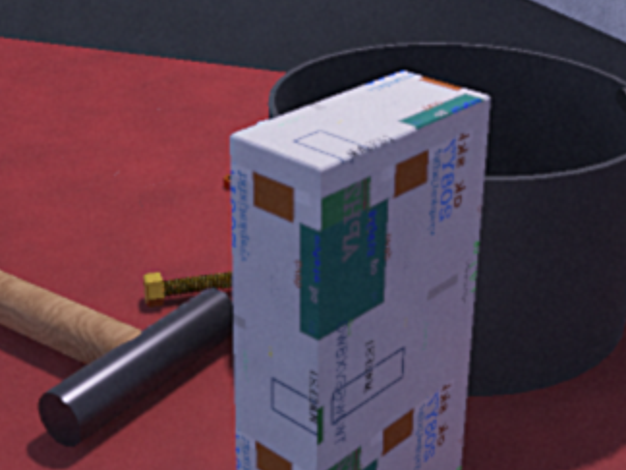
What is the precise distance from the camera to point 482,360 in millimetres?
514

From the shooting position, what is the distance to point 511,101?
25.52 inches

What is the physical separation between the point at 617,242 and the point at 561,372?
0.069 meters

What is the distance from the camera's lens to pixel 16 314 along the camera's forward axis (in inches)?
21.73

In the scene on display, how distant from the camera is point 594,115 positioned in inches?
24.06

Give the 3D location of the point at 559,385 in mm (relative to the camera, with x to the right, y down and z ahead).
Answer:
(120, 73, 533)

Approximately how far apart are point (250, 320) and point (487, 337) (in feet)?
0.530

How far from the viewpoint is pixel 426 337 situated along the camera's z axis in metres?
0.415

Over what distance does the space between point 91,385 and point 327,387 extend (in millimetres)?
151

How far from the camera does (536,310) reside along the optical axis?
19.90 inches

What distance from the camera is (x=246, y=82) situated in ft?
3.024

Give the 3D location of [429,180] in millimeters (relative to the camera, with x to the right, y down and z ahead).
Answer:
(41, -19, 382)

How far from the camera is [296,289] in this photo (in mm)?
362

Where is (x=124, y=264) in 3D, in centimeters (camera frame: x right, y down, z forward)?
(-11.0, 1.7, 63.6)

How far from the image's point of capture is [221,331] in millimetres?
547
